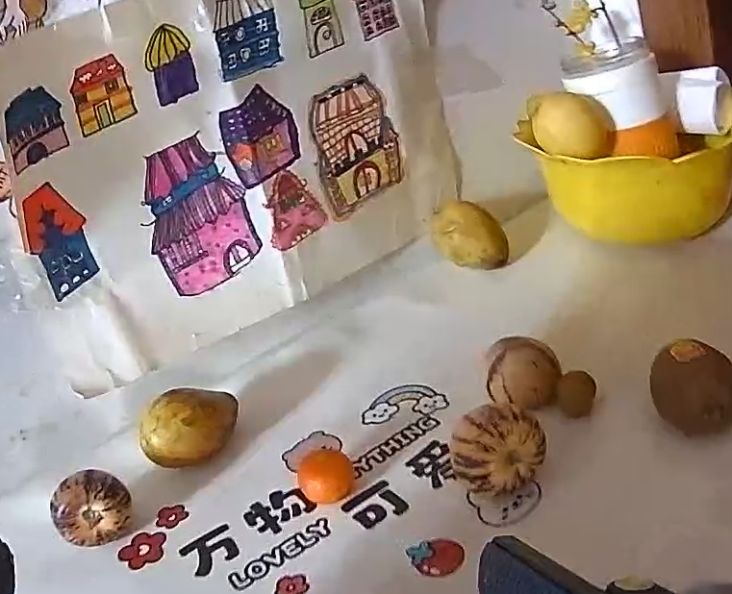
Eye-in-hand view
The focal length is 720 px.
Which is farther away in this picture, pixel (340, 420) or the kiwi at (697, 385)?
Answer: Pixel (340, 420) is the more distant one.
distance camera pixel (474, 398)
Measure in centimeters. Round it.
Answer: I'd estimate 48 centimeters.
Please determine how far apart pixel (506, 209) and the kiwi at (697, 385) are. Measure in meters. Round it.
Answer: That's roughly 0.34 meters.
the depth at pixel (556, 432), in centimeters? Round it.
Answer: Looks like 43 centimeters.
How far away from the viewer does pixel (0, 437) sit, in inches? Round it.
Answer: Close to 19 inches.
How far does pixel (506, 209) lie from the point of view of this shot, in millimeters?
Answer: 690 millimeters, roughly.
